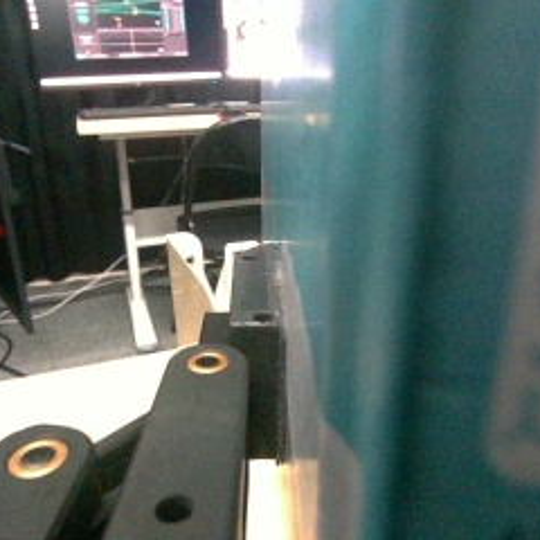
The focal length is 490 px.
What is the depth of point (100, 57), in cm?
155.3
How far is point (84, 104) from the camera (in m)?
1.663
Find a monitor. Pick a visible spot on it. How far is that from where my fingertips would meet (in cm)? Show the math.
Where the fingertips would meet: at (295, 303), depth ≈ 11.4 cm
Monitor: at (106, 41), depth ≈ 154.1 cm
Forward = object depth - fingertip depth = 154.1 - 11.4 = 142.7 cm
Right of the fingertips ≈ -47.7 cm
Down from the fingertips ≈ -73.5 cm
Distance = √(forward² + right² + down²) = √(142.7² + (-47.7)² + (-73.5)²) = 167.5 cm
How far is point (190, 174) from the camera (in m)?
1.232
